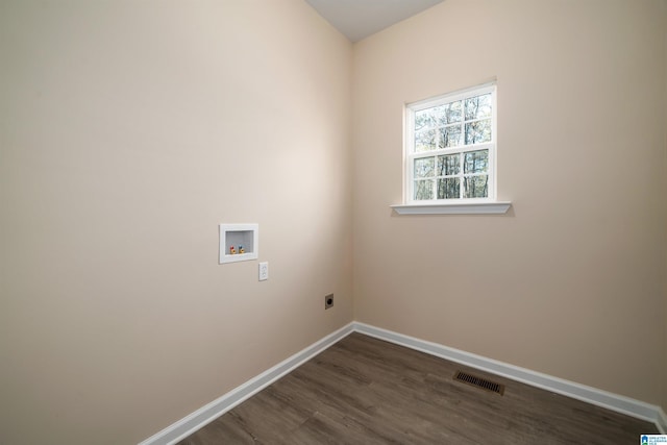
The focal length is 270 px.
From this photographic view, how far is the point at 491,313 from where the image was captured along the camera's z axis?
2.07 meters

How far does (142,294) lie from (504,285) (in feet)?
7.57

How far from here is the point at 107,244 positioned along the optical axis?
48.6 inches

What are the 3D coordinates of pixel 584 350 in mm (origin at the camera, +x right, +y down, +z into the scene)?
(1606, 821, 1745)

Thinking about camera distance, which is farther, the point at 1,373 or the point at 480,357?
the point at 480,357

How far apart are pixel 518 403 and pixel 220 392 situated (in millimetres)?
1849

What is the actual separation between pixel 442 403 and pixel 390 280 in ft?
3.44

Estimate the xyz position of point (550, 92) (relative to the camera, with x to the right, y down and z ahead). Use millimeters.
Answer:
(1444, -866, 1811)

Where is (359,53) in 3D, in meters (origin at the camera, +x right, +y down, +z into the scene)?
(0.26, -1.70, 2.74)

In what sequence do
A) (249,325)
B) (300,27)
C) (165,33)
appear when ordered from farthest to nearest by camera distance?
(300,27), (249,325), (165,33)

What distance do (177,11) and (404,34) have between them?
1.84 m

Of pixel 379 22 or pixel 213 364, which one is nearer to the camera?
pixel 213 364

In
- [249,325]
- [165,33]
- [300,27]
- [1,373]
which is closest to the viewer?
[1,373]

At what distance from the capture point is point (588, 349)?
1.73 m

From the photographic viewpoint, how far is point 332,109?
2.55m

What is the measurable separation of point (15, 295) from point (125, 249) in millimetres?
369

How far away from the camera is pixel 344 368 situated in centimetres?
212

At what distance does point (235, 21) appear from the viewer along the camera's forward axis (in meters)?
1.71

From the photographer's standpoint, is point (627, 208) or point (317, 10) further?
point (317, 10)

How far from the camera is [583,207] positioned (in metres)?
1.73

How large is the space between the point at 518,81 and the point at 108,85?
2447 millimetres

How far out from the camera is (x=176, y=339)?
4.83 ft

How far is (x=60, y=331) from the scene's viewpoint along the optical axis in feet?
3.67
